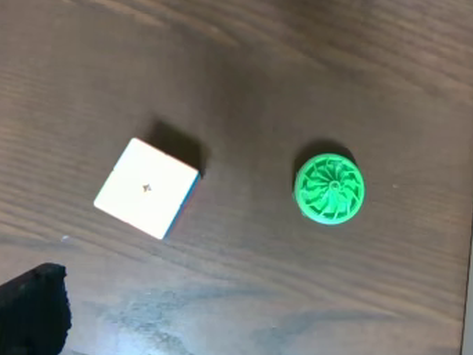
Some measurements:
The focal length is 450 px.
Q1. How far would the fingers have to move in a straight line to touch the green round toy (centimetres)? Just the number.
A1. 23.8

